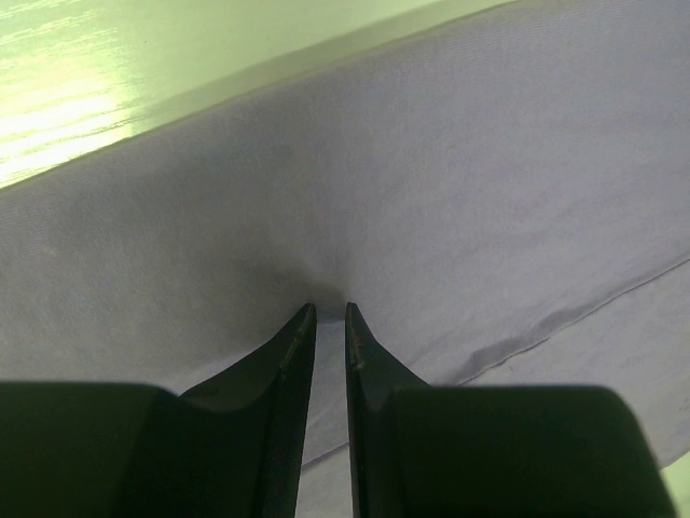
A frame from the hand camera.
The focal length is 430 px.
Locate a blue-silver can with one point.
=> I can't spot any blue-silver can.
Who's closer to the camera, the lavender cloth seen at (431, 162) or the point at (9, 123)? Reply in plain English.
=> Of the lavender cloth seen at (431, 162) and the point at (9, 123), the shallower in depth is the point at (9, 123).
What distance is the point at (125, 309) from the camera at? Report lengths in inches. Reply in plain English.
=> The camera sees the point at (125, 309) at a depth of 5.1 in.
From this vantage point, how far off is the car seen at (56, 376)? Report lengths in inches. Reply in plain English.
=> This photo doesn't show any car.
